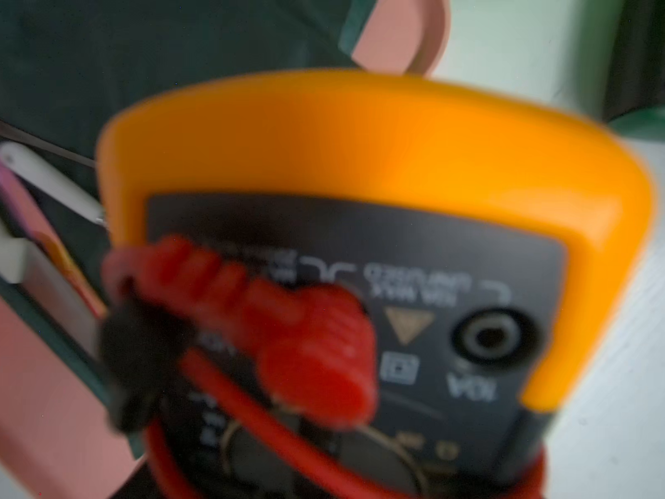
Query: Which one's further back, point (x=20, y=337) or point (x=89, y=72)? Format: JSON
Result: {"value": "point (x=20, y=337)"}
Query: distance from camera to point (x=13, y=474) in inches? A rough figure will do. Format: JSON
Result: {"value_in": 8}
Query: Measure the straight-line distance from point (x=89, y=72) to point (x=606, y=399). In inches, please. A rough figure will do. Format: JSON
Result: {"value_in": 13}
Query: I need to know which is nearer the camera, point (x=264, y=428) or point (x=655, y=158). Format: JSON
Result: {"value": "point (x=264, y=428)"}
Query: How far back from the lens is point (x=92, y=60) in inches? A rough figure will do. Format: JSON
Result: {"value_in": 6}
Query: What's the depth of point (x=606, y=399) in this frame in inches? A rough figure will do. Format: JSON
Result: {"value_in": 6}
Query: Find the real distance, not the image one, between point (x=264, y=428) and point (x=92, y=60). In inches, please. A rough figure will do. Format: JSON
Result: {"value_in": 8}
